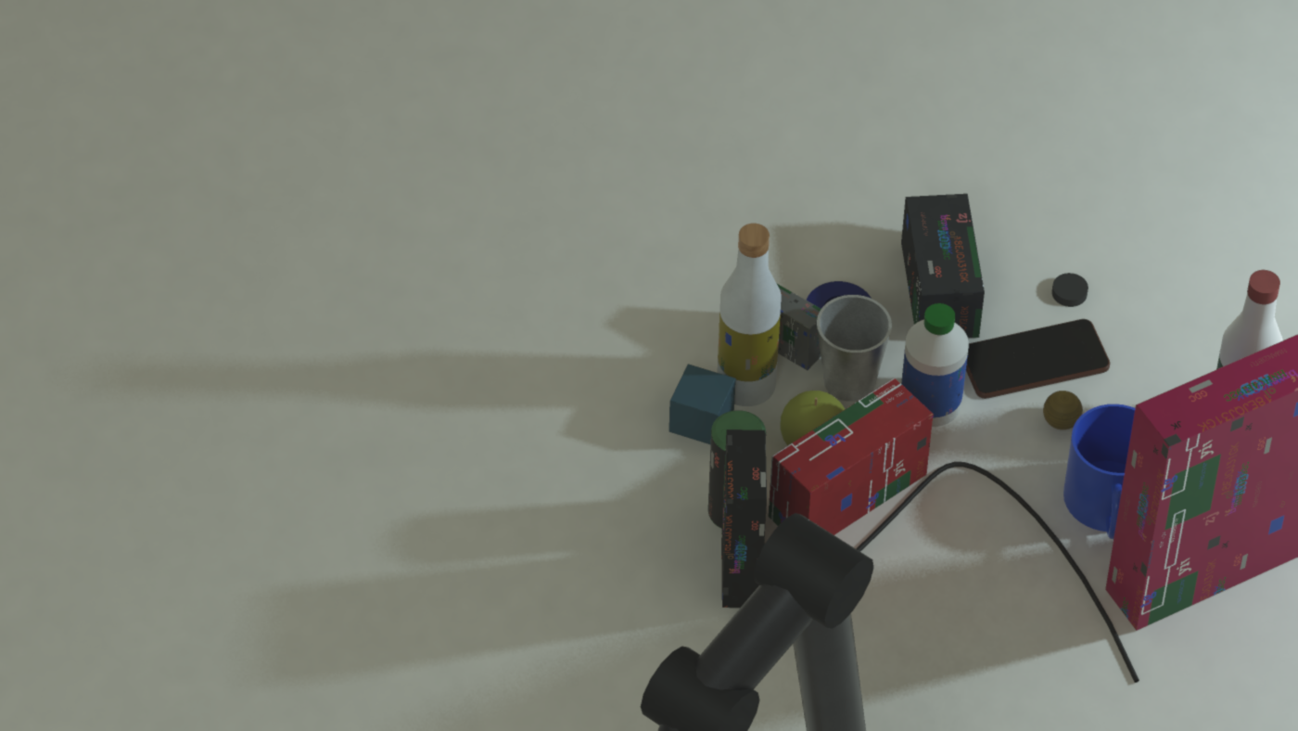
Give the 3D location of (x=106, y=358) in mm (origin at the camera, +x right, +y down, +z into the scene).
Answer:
(-552, -7, 4368)

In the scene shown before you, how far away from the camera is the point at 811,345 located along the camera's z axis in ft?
14.255

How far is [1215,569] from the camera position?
13.658ft

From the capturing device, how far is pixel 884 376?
14.334 feet

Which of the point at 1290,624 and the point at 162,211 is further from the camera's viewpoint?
the point at 162,211

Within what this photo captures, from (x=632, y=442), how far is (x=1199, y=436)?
63.0 cm

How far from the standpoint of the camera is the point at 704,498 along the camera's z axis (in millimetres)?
4268

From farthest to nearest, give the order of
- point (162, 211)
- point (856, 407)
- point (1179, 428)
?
point (162, 211) > point (856, 407) > point (1179, 428)

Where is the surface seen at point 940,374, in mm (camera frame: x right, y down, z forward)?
(289, 9, 4263)

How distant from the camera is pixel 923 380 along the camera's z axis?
4275mm

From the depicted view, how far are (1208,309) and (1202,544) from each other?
1.294ft

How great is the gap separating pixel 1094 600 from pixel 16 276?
1.159 metres

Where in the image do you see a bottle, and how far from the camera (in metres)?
(936, 363), 4.253 metres

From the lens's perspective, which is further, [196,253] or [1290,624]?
[196,253]

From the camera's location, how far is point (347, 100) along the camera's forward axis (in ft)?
15.078

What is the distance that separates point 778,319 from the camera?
167.89 inches

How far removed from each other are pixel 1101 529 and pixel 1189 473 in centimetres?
25.8

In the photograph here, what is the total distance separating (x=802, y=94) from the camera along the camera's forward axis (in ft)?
15.129
